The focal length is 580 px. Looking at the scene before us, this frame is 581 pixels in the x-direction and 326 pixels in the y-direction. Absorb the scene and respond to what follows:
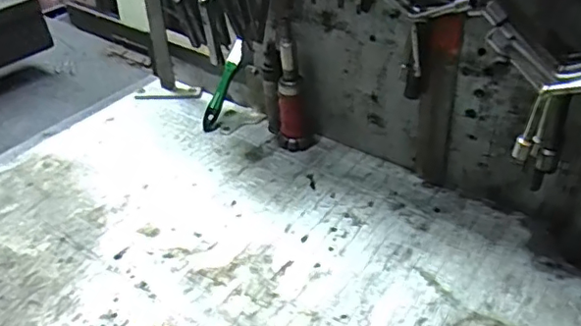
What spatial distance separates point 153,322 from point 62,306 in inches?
4.07

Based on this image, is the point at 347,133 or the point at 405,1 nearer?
the point at 405,1

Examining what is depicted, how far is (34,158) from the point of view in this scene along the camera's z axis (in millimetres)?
810

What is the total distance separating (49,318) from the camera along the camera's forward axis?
590 millimetres

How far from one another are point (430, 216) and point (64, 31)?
33.86 inches

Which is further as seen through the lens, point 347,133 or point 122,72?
point 122,72

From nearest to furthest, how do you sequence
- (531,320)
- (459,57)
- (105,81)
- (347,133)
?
(531,320)
(459,57)
(347,133)
(105,81)

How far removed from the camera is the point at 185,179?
758 millimetres

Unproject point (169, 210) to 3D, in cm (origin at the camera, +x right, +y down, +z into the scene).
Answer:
(-15.1, 5.9, 71.6)

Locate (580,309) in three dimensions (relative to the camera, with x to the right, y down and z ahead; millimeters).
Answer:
(287, 145, 570)

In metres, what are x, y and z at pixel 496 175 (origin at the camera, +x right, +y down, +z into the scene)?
(0.243, 0.014, 0.680)

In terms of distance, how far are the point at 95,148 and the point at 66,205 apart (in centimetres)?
12.8

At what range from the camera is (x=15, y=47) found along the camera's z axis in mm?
1003

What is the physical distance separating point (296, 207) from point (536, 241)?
0.276 m

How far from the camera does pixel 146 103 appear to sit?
0.920 meters

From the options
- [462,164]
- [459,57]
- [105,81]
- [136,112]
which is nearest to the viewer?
[459,57]

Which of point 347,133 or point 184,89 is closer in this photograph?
point 347,133

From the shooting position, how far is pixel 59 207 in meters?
0.726

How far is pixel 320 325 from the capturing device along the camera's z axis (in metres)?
0.569

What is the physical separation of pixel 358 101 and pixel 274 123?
0.135 m

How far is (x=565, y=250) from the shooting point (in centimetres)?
62.4

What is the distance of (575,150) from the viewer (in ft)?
1.980

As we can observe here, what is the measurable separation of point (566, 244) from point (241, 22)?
452mm
